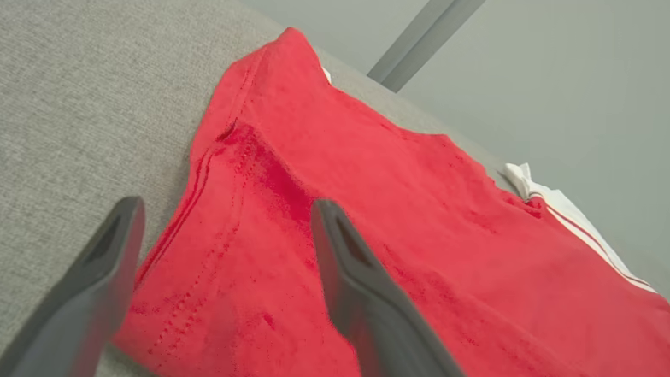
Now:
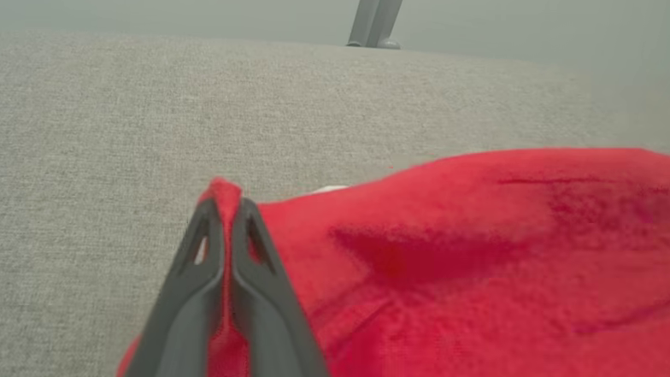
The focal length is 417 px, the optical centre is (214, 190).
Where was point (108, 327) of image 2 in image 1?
[153, 198]
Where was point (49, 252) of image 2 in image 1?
[112, 117]
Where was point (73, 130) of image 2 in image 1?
[147, 29]
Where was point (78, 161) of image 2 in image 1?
[148, 57]
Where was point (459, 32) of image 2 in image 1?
[448, 119]
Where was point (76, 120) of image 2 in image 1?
[151, 22]
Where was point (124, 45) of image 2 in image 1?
out of view
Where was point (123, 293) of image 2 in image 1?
[171, 178]
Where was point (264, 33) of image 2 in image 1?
hidden
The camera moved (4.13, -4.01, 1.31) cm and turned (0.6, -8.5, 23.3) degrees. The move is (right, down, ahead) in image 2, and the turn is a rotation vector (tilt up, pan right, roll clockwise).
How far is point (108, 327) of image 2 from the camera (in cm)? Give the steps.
In image 1: (153, 198)
Lens distortion: small
With the camera's turn undone = (153, 198) rotated by (-0.6, 8.5, -23.3) degrees = (223, 213)
Parallax in x = 223 − 108 = 115 px
Pixels from centre = 223 − 214 = 9 px
Depth = (focal length × move right − pixels from centre × move ahead) / parallax = (417 × 4.13 − 9 × 1.31) / 115 = (1722.21 − 11.79) / 115 = 1710.42 / 115 = 14.9 cm
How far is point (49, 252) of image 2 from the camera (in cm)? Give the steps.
In image 1: (112, 117)
Lens distortion: small
With the camera's turn undone = (112, 117) rotated by (-0.6, 8.5, -23.3) degrees = (155, 156)
Parallax in x = 155 − 49 = 106 px
Pixels from centre = 155 − 214 = -59 px
Depth = (focal length × move right − pixels from centre × move ahead) / parallax = (417 × 4.13 − (-59) × 1.31) / 106 = (1722.21 − (-77.29)) / 106 = 1799.5 / 106 = 17.0 cm
